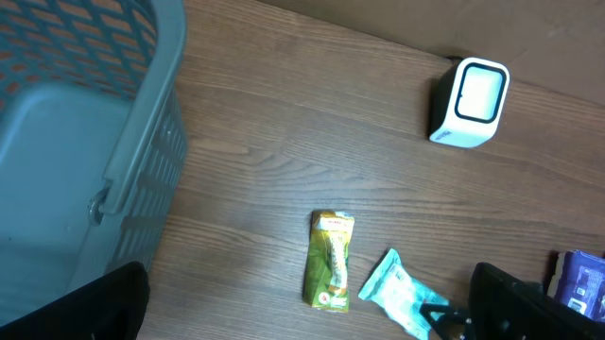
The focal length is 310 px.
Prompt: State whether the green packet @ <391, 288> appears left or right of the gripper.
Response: right

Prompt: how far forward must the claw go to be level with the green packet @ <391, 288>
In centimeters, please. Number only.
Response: 25.9

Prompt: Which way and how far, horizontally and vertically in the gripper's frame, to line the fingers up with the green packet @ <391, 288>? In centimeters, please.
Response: 12.9 to the right and 28.3 down

